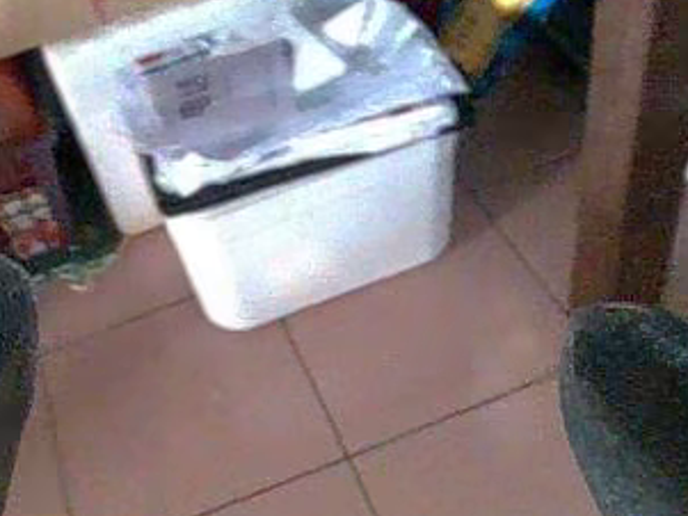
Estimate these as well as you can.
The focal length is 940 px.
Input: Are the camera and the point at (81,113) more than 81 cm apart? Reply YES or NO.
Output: YES
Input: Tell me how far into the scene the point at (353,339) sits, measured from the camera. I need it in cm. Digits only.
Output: 104.4
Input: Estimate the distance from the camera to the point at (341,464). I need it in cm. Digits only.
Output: 94.7
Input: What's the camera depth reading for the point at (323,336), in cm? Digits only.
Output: 105.1
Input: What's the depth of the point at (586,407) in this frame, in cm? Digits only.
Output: 10.4
